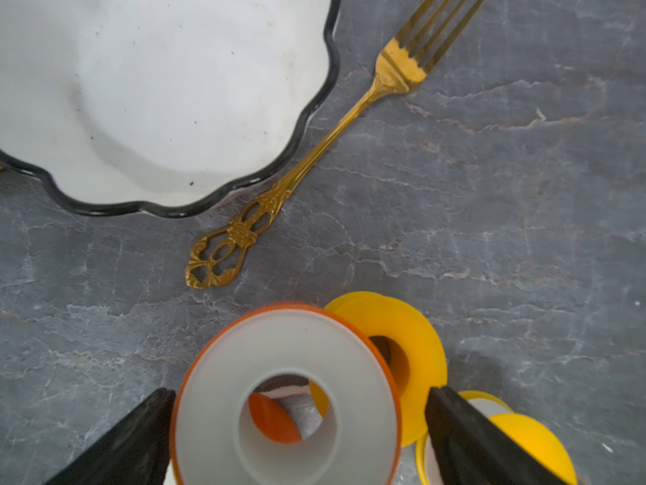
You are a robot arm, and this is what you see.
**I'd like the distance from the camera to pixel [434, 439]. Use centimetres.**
9

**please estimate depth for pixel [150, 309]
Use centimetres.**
13

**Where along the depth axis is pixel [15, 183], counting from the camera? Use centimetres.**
12

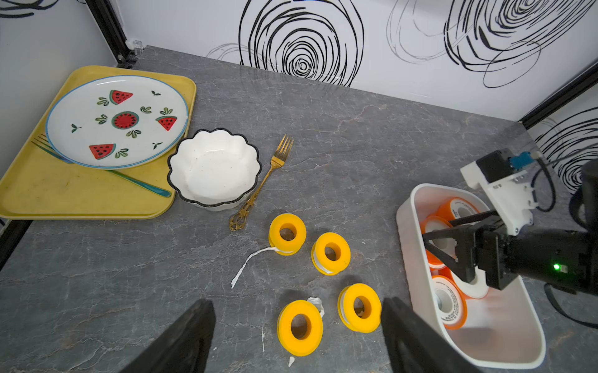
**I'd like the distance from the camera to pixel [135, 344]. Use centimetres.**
25

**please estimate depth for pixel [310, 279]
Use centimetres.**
32

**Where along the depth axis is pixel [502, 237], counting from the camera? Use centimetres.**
24

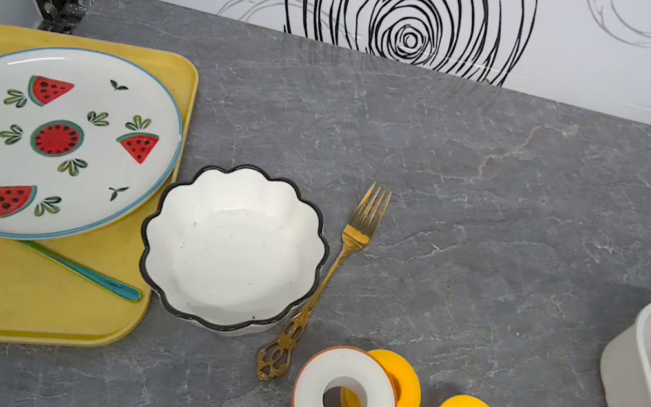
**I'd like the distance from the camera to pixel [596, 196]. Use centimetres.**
50

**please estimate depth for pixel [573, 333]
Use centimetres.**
39

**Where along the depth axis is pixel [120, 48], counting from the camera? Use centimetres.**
49

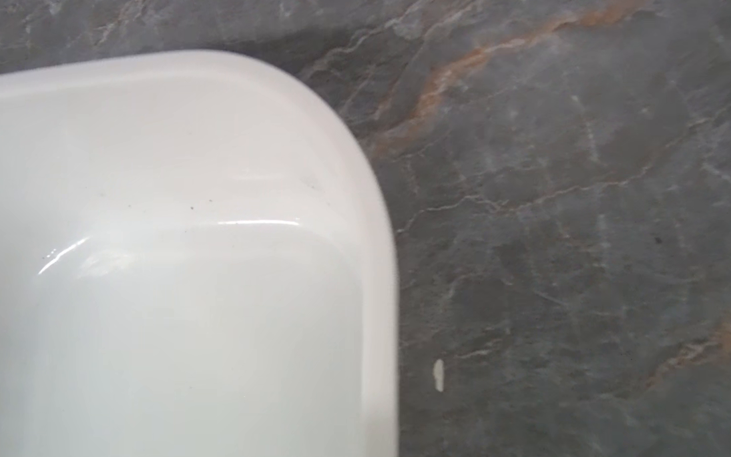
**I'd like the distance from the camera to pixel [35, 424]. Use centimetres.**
15

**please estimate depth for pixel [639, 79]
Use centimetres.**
14

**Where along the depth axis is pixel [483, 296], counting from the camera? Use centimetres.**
14

